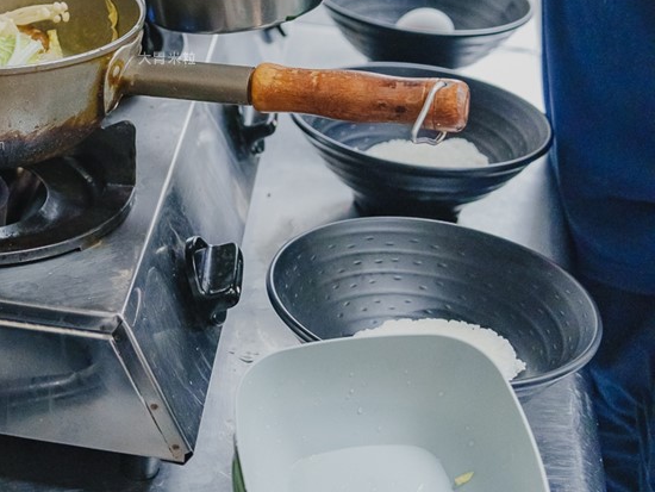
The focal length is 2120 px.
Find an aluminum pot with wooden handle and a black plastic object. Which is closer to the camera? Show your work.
Aluminum pot with wooden handle: at (32, 89), depth ≈ 98.4 cm
Black plastic object: at (434, 286), depth ≈ 118.3 cm
Compare the depths: 98.4 < 118.3
Closer to the camera: aluminum pot with wooden handle
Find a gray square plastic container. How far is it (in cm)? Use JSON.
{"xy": [404, 415], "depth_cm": 105.5}
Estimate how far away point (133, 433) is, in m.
1.003
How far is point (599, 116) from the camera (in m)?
1.344
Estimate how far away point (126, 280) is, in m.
1.016
